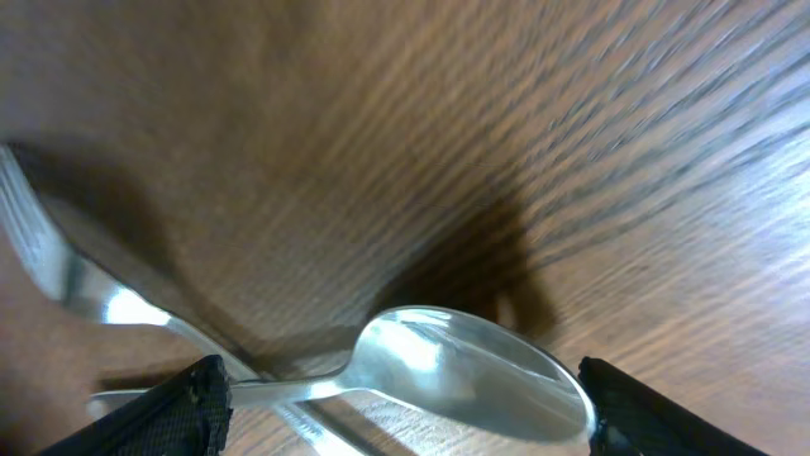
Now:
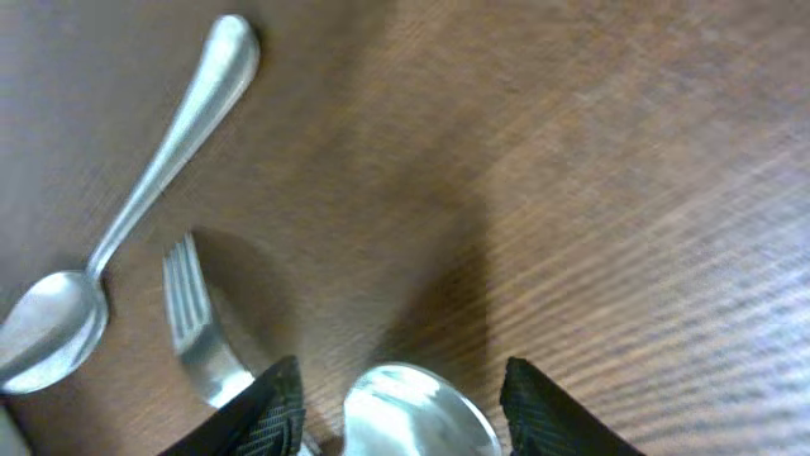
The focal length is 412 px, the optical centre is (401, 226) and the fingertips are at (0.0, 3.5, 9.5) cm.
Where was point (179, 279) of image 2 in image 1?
[2, 189]
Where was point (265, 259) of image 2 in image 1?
[107, 153]
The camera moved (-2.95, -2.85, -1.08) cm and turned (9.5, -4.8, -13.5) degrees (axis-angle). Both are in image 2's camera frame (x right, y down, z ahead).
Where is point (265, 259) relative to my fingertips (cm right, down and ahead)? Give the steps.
In image 1: (107, 153)
Lens distortion: small
Corrected for the turn = (107, 153) rotated by (-9.5, 4.8, 13.5) degrees = (178, 166)
Disparity in y = 166 - 259 = -93 px
Pixels from centre = 166 - 226 = -60 px
Depth = (focal length · move down - pixels from centre · move ahead) / disparity = (412 · (-2.85) - (-60) · (-1.08)) / (-93) = (-1174.2 - 64.8) / (-93) = -1239 / (-93) = 13.3 cm
Right of the camera = (x - centre x) · depth / focal length = (265 - 401) · 13.3 / 412 = -4.4 cm
Down from the camera = (y - centre y) · depth / focal length = (259 - 226) · 13.3 / 412 = 1.1 cm
From the fingertips = (right, down, depth) - fingertips = (-4.4, 1.1, 13.3) - (0.0, 3.5, 9.5) = (-4.4, -2.4, 3.8) cm
Between the fingers? no
